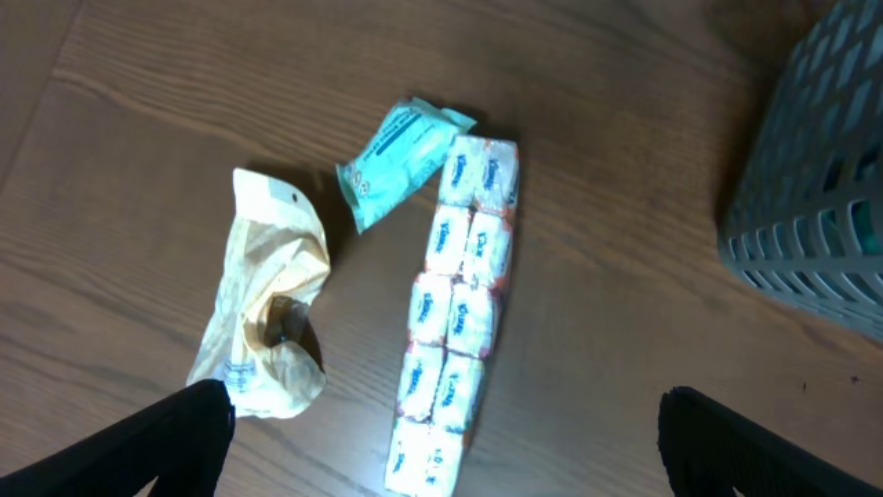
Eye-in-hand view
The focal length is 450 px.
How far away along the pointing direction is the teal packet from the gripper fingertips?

About 11.7 inches

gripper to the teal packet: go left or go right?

Left

